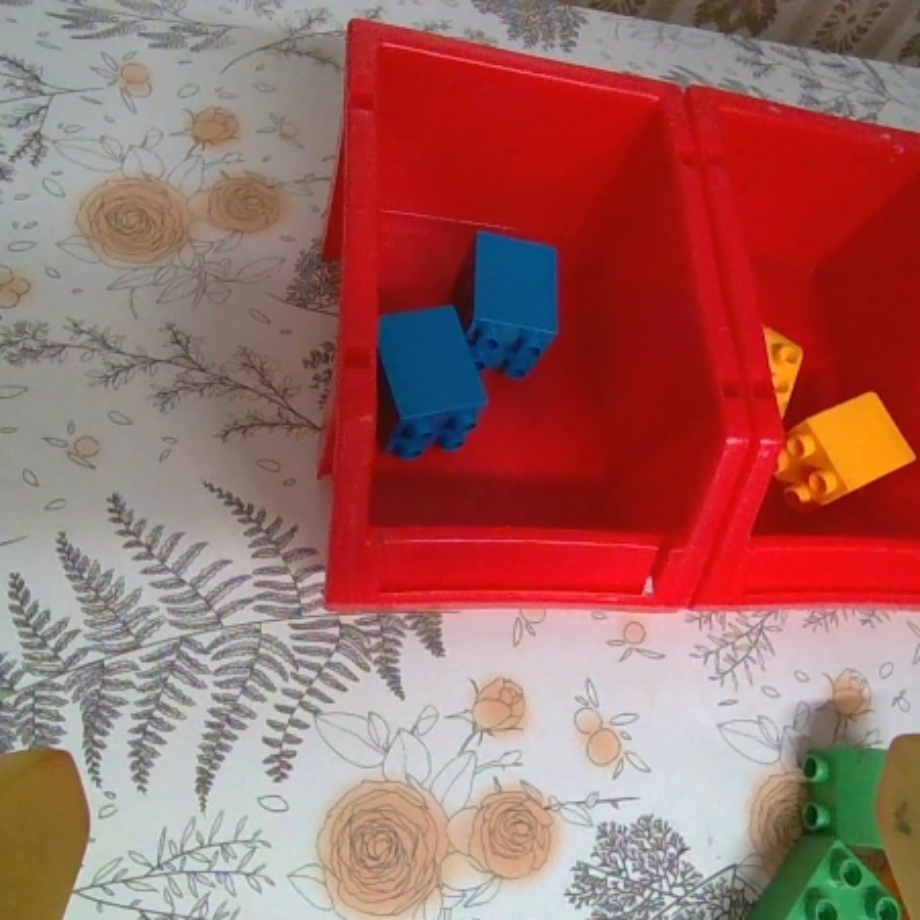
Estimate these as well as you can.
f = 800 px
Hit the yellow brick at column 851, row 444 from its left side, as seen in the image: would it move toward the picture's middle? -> no
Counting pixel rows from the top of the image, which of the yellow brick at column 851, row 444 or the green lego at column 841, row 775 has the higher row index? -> the green lego
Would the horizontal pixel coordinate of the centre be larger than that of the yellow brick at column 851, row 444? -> no
